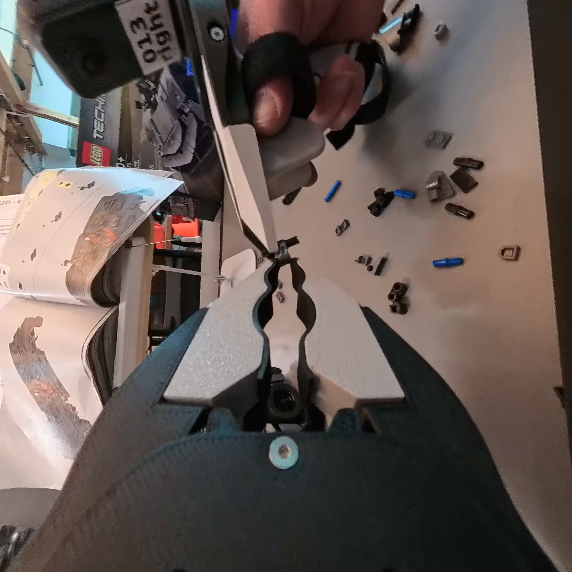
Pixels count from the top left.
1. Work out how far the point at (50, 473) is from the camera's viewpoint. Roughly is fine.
That's 32 cm.
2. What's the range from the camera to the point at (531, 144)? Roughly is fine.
Depth: 13 cm.
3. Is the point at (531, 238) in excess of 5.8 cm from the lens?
Yes
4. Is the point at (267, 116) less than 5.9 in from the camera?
Yes
